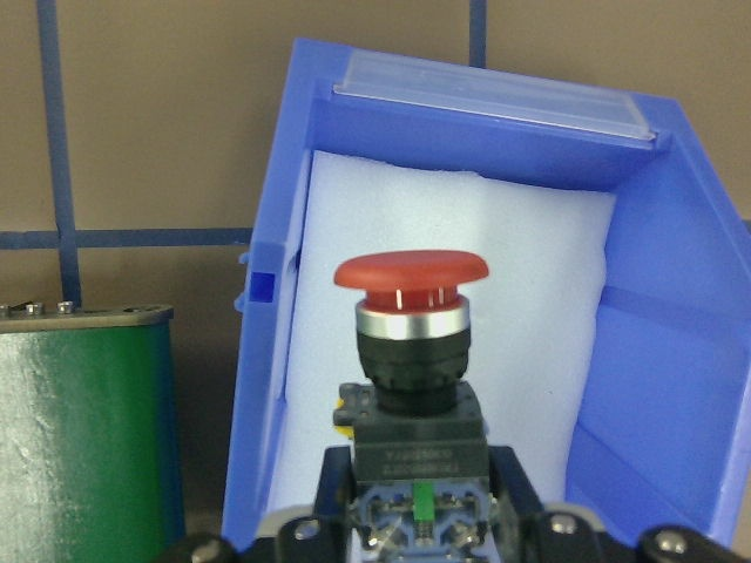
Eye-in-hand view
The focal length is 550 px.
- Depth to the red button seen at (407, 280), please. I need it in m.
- Approximately 0.130m.
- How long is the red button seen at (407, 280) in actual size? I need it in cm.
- Approximately 3.4cm.
